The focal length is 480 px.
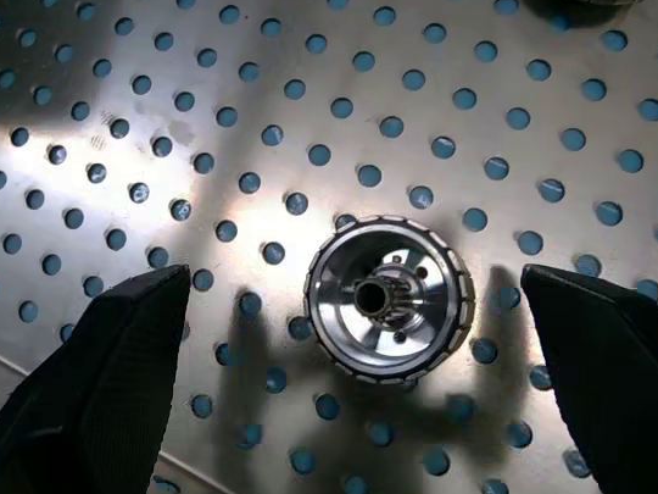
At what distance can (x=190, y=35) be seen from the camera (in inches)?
5.67

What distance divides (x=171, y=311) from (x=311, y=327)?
46mm

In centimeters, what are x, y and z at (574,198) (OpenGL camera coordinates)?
(6.4, 1.3, -12.9)

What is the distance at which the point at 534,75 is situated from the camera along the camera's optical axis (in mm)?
137

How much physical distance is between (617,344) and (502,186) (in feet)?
0.209

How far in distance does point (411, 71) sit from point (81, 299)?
115 millimetres

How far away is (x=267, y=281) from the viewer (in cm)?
13.2

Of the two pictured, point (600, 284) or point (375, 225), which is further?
point (375, 225)

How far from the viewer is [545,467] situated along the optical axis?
0.117 metres

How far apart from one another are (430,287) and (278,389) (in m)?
0.049

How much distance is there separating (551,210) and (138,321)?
0.106 meters

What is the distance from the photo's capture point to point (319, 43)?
142 mm

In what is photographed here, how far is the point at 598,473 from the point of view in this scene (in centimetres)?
7.9

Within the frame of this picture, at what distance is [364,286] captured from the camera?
4.00 inches

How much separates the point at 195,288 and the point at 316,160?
50 millimetres

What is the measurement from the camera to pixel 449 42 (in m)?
0.138

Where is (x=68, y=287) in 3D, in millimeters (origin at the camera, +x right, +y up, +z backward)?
(-76, -12, -135)

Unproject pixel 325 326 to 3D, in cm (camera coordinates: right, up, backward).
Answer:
(-0.1, -1.8, -11.2)

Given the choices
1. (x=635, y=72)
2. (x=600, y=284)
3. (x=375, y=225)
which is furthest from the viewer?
(x=635, y=72)

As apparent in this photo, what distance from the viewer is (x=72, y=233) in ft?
0.452

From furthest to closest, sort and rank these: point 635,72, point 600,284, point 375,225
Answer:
point 635,72 → point 375,225 → point 600,284

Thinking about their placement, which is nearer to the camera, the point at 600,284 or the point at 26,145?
the point at 600,284

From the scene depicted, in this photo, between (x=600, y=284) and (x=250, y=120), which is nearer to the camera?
(x=600, y=284)
